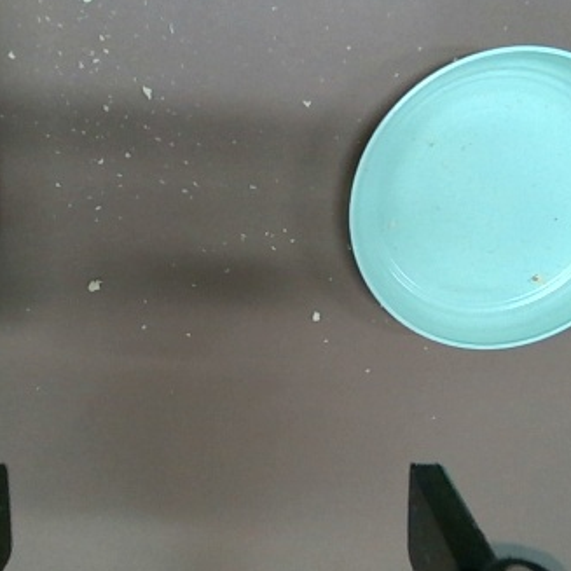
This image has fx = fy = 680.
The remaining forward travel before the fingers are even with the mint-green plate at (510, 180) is 0.28 m.
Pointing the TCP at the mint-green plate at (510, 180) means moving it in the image up.
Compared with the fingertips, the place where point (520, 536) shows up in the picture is lower.
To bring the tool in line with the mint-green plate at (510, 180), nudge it right.
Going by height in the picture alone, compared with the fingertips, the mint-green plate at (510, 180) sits higher.
